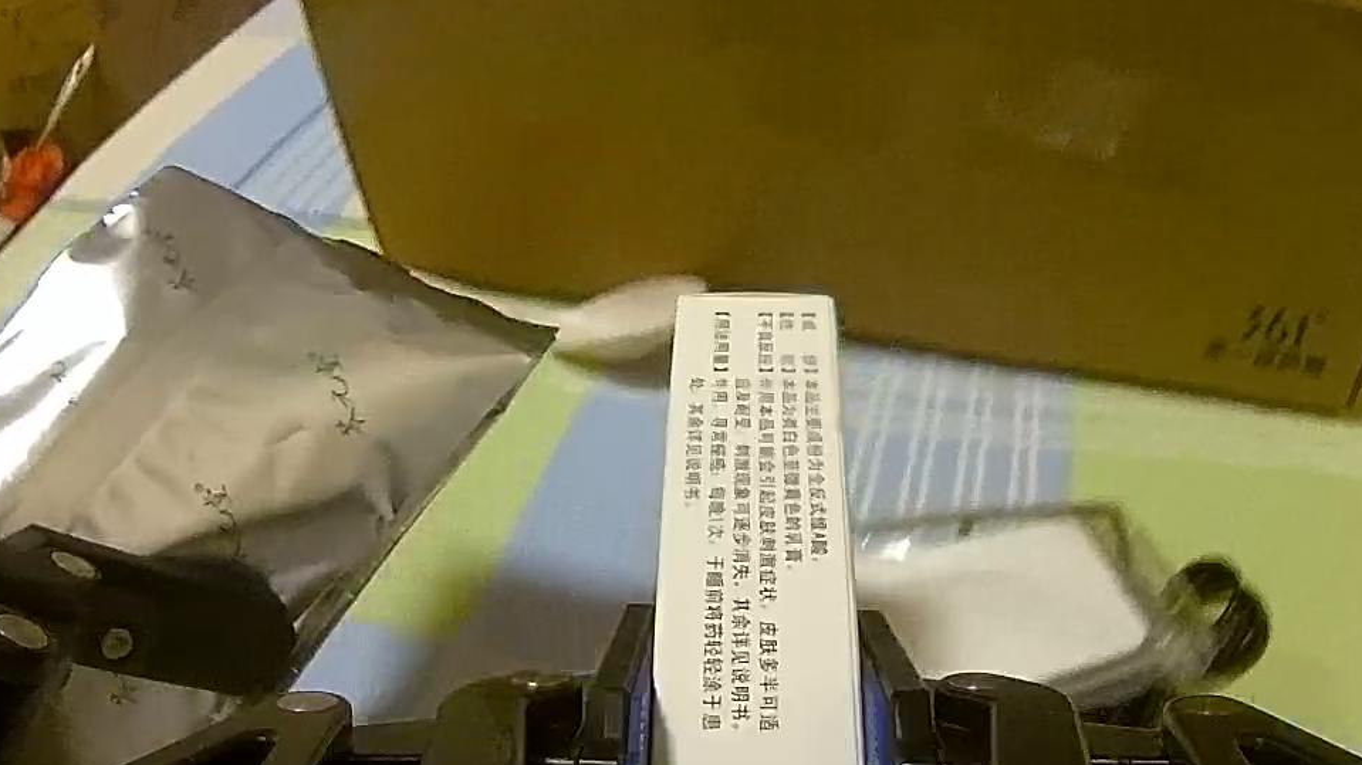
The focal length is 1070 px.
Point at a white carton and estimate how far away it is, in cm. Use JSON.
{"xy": [757, 721], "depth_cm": 11.3}
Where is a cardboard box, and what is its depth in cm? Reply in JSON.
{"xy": [1081, 80], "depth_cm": 24.5}
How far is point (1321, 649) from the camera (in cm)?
23.1
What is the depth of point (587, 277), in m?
0.35
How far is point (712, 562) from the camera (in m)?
0.13
